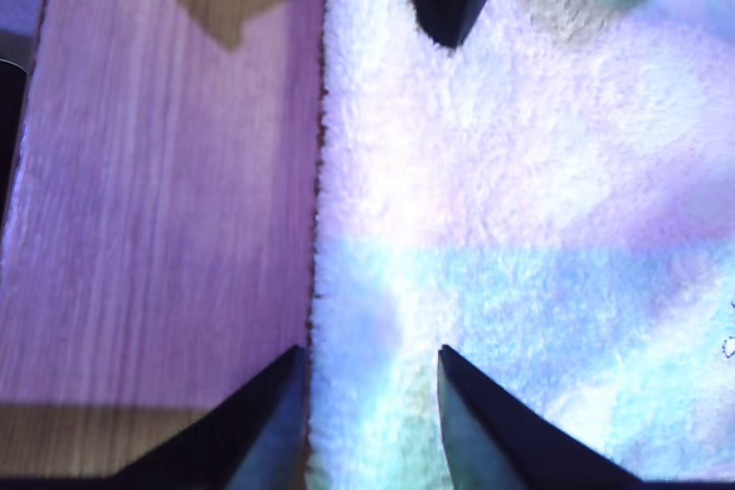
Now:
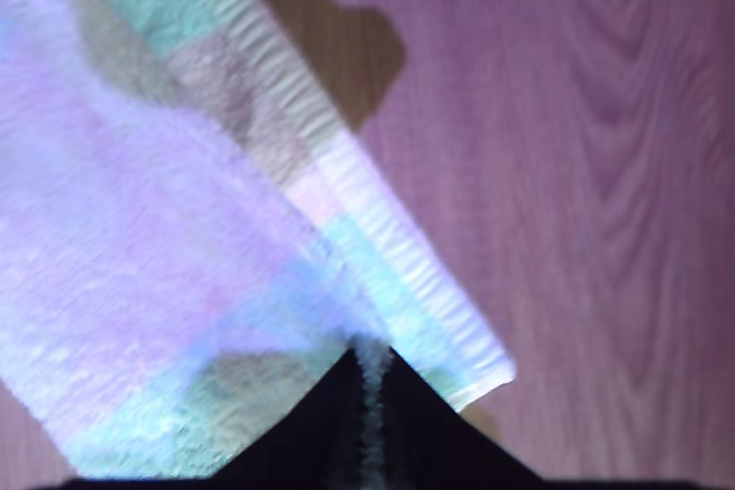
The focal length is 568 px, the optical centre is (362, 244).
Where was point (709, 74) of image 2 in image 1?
out of view
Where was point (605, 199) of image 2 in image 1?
out of view
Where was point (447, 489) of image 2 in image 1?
on the gripper
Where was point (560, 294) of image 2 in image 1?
out of view
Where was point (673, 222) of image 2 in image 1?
out of view
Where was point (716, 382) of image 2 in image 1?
out of view
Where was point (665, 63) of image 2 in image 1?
out of view
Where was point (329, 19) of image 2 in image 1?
out of view
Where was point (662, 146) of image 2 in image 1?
out of view
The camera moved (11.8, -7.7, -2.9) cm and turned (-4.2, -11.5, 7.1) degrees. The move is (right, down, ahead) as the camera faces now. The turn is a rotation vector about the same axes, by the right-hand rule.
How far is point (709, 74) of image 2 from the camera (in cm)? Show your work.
In image 1: out of view, so can't triangulate
Depth ≈ 24.2 cm
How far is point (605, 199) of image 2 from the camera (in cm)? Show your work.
In image 1: out of view, so can't triangulate
Depth ≈ 22.5 cm
